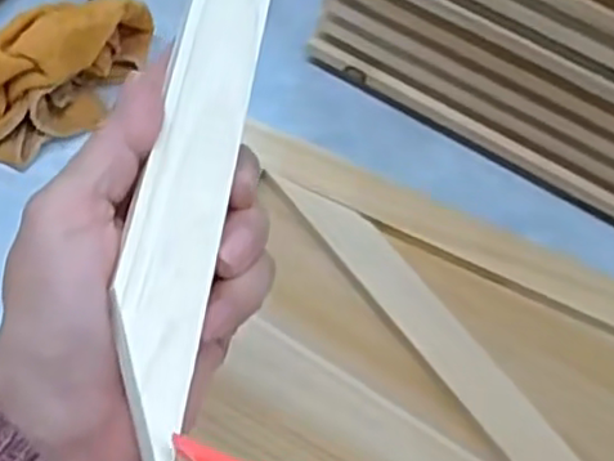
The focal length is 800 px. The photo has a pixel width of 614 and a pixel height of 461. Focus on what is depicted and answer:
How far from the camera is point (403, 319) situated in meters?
0.413

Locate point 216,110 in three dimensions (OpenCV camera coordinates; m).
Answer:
(-0.030, -0.039, 0.253)

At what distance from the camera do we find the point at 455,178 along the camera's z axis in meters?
0.470

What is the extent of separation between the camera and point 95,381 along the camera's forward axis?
209 mm

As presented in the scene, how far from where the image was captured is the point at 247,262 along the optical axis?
244 mm

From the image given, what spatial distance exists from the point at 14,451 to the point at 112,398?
1.14 inches

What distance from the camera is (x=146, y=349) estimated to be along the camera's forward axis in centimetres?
21.0

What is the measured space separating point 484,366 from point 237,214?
19.9 centimetres

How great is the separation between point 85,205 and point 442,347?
0.773 ft

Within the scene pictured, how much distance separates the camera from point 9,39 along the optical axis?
39.1cm

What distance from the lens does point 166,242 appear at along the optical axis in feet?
0.741

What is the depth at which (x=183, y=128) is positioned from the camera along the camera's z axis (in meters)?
0.244

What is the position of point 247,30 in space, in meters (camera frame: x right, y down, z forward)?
(-0.022, -0.069, 0.274)

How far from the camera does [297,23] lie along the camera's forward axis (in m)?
0.493

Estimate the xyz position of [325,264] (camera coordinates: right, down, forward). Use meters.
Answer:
(0.005, 0.017, 0.422)
